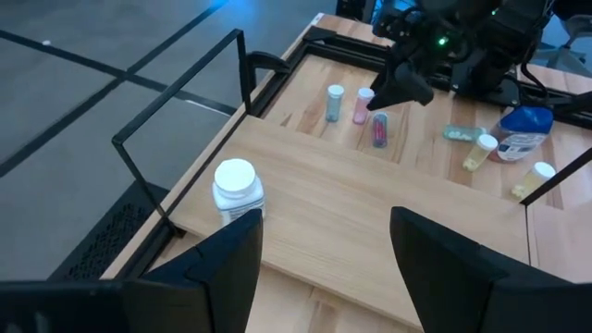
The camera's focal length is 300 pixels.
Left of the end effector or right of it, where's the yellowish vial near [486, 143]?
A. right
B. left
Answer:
A
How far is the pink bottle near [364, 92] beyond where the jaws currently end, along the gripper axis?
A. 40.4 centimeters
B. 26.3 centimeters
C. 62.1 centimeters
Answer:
A
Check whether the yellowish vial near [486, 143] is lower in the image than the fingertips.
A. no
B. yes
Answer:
A
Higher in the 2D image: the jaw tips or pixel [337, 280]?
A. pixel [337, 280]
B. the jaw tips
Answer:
B
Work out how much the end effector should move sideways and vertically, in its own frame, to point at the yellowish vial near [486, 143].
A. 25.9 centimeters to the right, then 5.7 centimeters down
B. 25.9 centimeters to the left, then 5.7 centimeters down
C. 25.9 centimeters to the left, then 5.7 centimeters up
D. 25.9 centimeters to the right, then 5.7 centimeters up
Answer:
A
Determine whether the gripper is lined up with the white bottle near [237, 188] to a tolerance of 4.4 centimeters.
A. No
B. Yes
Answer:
A
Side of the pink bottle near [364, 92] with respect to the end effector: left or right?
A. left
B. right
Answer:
B
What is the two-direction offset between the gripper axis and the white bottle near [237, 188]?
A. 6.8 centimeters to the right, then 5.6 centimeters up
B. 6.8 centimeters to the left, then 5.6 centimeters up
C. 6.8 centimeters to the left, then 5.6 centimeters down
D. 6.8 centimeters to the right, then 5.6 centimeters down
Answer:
C
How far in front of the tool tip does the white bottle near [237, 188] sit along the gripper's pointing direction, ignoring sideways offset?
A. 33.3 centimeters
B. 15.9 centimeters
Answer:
B
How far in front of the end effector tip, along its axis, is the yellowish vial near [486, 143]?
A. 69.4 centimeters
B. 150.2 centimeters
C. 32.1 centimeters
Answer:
C
